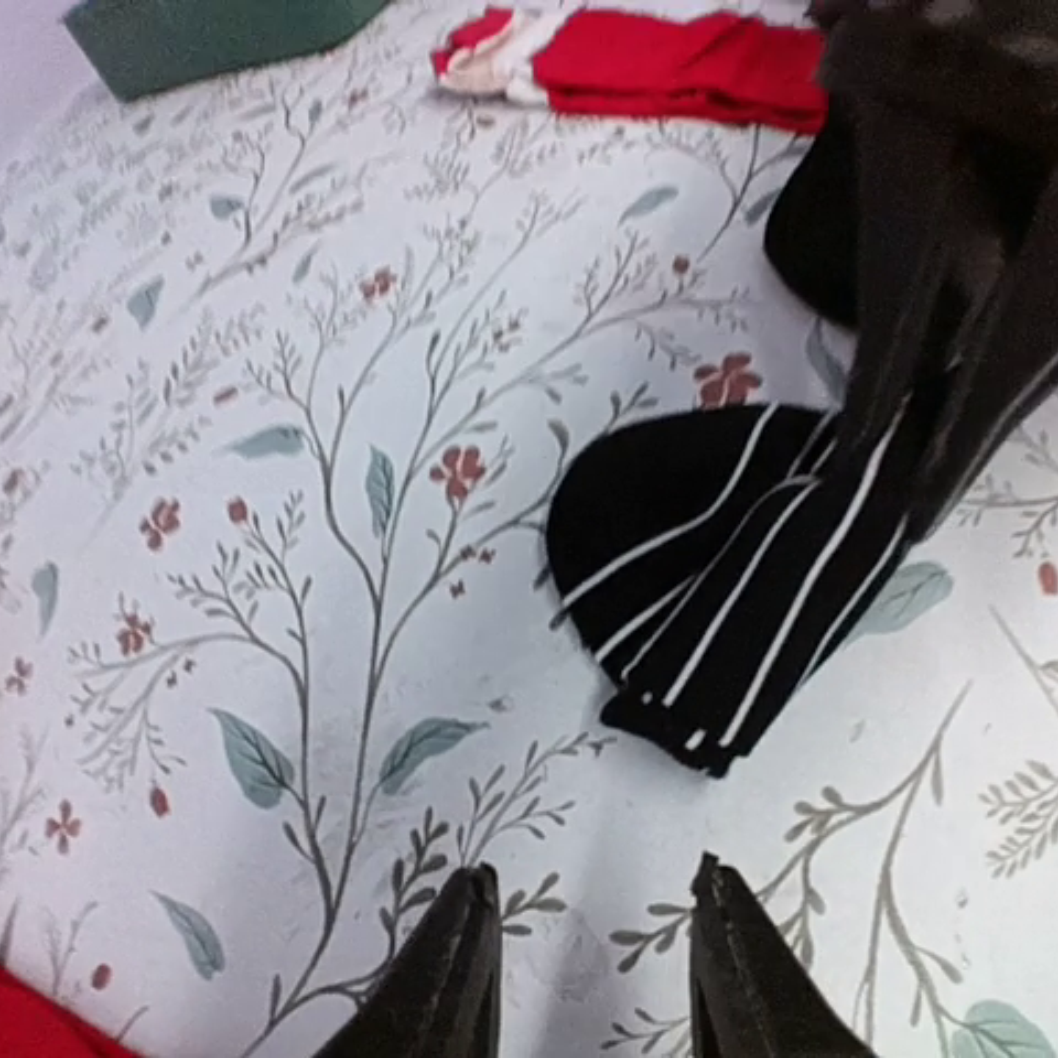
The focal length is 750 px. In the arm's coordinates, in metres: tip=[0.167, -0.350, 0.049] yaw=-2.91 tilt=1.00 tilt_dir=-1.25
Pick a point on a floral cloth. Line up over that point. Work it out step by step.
Floral cloth: pixel (263, 351)
Where the gripper would land: (629, 907)
Offset right in the image ≈ -0.117 m
Offset up in the image ≈ 0.161 m
Image right, in the arm's axes = (cos(yaw), sin(yaw)) = (cos(-2.91), sin(-2.91)) = (-0.973, -0.230)
Image up, in the arm's axes = (-sin(yaw), cos(yaw)) = (0.230, -0.973)
Move = offset right · image right + offset up · image up = -0.117 · (-0.973, -0.230) + 0.161 · (0.230, -0.973) = (0.151, -0.130) m
Goal = tip + move = (0.167, -0.350) + (0.151, -0.130) = (0.318, -0.480) m
Distance to move = √(0.151² + (-0.130)²) = 0.199 m
Lined up to begin with (within 0.02 m)? 0.199 ≥ 0.02, so no
